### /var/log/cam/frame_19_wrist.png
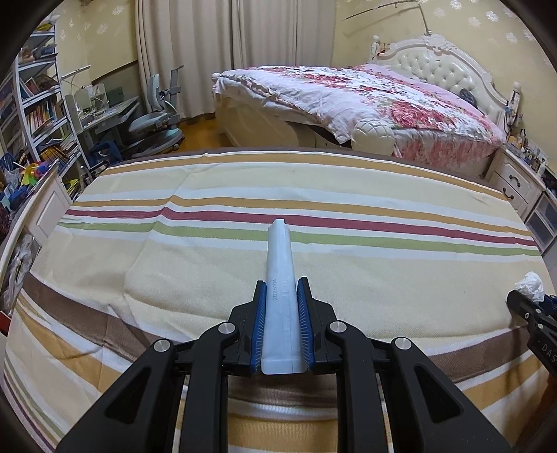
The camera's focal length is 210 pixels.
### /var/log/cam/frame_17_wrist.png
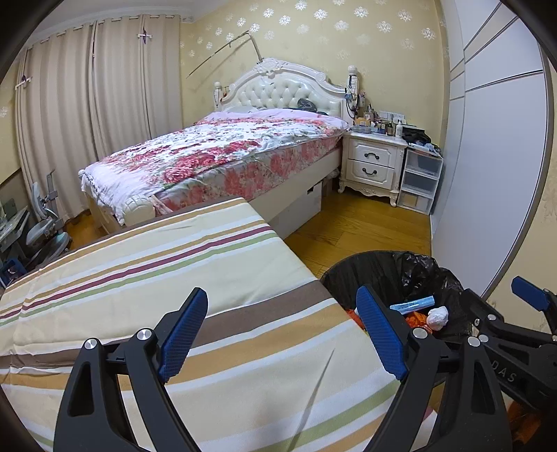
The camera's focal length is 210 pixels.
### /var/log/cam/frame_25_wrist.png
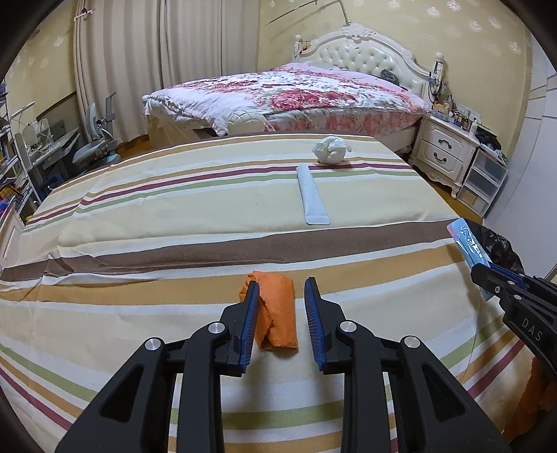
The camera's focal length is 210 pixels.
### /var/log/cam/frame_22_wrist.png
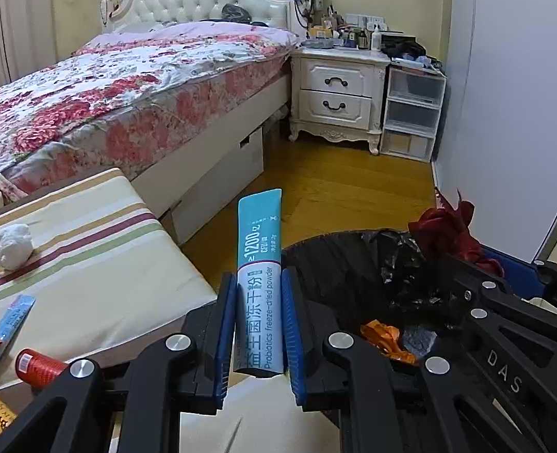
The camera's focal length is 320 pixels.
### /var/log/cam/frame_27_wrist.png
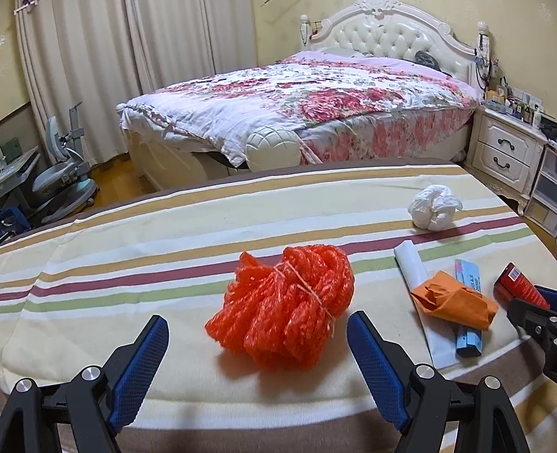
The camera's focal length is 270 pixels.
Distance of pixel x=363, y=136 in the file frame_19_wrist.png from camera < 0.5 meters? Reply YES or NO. YES
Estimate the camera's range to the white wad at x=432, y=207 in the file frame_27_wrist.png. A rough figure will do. Estimated at 0.19 meters.
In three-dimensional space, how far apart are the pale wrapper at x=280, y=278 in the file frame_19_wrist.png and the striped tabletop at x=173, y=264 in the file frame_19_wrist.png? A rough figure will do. Around 0.09 meters, point to point.
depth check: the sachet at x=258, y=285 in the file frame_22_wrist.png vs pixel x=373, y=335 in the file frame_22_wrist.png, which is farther Pixel x=373, y=335 in the file frame_22_wrist.png, it's more distant.
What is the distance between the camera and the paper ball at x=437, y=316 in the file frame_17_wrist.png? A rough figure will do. Maybe 0.27 meters.
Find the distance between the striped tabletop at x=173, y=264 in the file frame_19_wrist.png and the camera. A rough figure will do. Its depth is about 0.15 meters.
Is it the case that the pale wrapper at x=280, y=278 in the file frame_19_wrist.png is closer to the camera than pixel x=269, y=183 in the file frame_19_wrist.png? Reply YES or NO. YES
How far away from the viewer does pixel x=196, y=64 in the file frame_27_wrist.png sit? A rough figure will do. 2.29 meters, roughly.
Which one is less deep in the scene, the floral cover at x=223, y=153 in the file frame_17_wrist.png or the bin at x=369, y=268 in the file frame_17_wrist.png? Pretty sure it's the bin.
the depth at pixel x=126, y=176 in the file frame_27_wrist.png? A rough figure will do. 2.00 meters from the camera.
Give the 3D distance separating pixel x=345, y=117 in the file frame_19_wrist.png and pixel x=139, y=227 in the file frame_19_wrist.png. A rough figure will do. It's about 0.43 meters.
